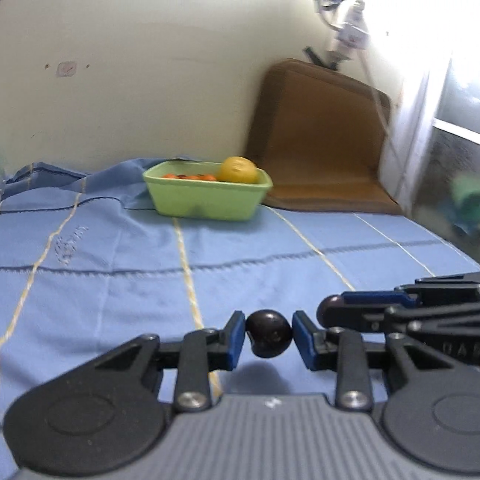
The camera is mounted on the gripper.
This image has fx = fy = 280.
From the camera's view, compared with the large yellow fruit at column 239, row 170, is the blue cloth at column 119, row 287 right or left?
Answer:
left
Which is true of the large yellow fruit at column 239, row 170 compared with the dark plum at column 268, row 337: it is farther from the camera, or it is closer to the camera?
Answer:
farther
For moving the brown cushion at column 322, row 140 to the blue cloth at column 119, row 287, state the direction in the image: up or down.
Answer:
down
